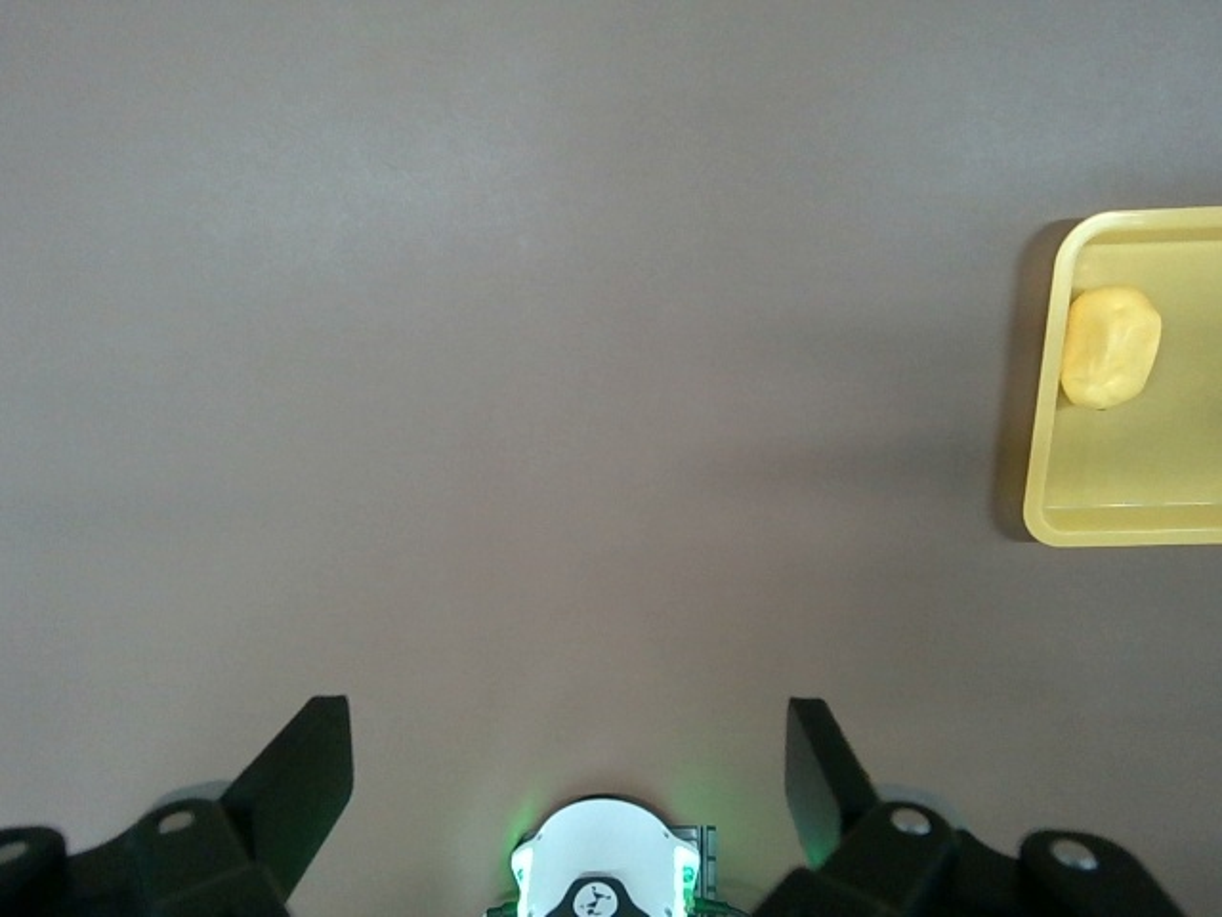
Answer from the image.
- Let me know the length of the small oblong yellow-orange potato. (in millimeters)
= 88
